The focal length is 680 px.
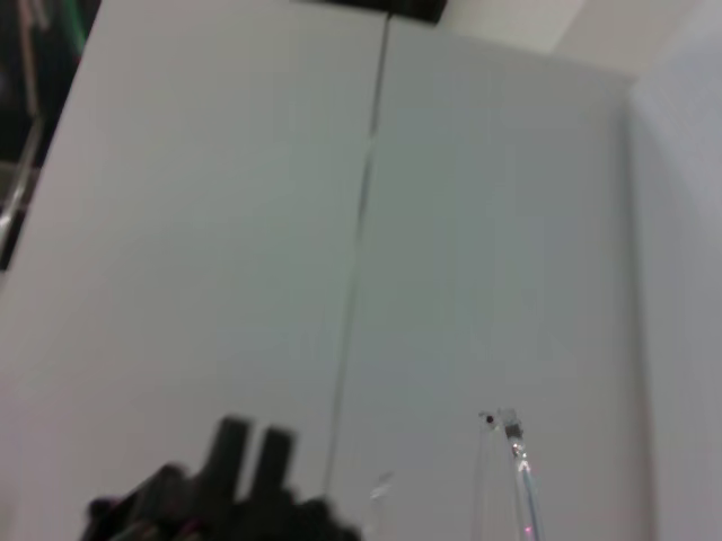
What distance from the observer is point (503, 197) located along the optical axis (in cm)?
96.0

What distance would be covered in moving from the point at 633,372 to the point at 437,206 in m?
0.340

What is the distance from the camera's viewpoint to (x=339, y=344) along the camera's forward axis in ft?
2.820

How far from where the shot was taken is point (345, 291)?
88.3 centimetres

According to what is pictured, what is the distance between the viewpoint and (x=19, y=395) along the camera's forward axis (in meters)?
0.787

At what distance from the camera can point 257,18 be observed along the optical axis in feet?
3.235

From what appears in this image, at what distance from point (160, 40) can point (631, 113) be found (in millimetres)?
686

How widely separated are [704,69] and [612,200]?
0.682ft

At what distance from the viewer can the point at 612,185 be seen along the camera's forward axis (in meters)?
0.997

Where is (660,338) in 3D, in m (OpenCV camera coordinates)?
(0.364, 0.083, 0.859)

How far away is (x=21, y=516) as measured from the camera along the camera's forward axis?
2.433 ft

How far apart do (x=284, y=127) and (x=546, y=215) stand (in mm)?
385

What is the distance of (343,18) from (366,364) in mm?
511

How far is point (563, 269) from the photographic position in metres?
0.941

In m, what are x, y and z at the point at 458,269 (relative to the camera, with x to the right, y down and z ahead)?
(0.120, -0.003, 0.916)

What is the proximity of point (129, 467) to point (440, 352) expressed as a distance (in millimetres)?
393

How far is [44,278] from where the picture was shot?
831 mm

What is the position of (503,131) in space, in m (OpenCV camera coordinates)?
(0.195, -0.204, 0.992)
